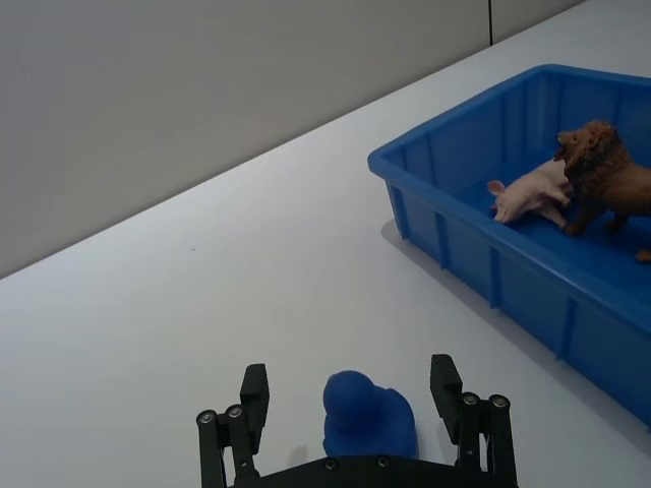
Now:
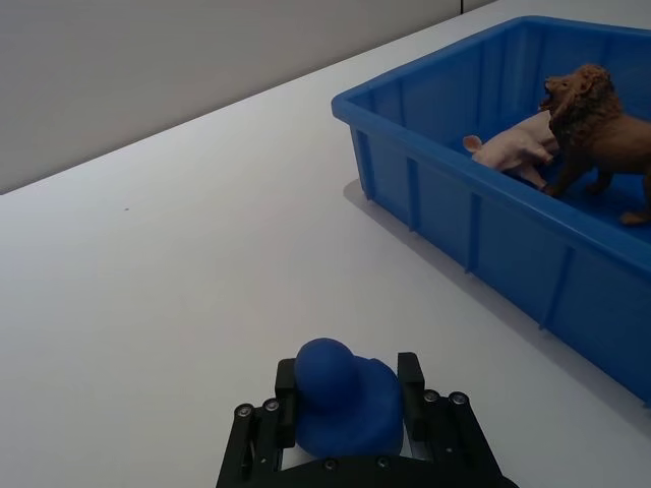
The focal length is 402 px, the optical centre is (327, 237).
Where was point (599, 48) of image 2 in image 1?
[613, 96]
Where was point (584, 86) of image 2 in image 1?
[592, 141]
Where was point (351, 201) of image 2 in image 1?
[387, 240]
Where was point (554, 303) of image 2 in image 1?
[566, 339]
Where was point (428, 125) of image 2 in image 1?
[457, 169]
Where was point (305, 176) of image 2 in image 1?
[347, 216]
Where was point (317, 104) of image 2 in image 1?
[358, 144]
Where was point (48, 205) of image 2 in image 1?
[128, 246]
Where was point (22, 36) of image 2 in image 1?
[107, 105]
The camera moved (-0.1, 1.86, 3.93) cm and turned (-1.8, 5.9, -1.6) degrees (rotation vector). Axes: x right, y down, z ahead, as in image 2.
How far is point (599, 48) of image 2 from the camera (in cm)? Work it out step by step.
Match in image 1: (613, 96)
Lens distortion: small
With the camera's turn undone = (613, 96) rotated by (1.8, -5.9, 1.6) degrees = (561, 98)
Shift in y = 98 - 48 = 50 px
Pixels from centre = 98 - 237 = -139 px
Depth = (focal length · move down - pixels from centre · move ahead) / shift = (402 · 1.86 - (-139) · 3.93) / 50 = (747.72 - (-546.27)) / 50 = 1293.99 / 50 = 25.9 cm
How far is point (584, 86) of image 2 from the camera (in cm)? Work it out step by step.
Match in image 1: (592, 141)
Lens distortion: small
With the camera's turn undone = (592, 141) rotated by (1.8, -5.9, 1.6) degrees = (540, 140)
Shift in y = 140 - 86 = 54 px
Pixels from centre = 140 - 237 = -97 px
Depth = (focal length · move down - pixels from centre · move ahead) / shift = (402 · 1.86 - (-97) · 3.93) / 54 = (747.72 - (-381.21)) / 54 = 1128.93 / 54 = 20.9 cm
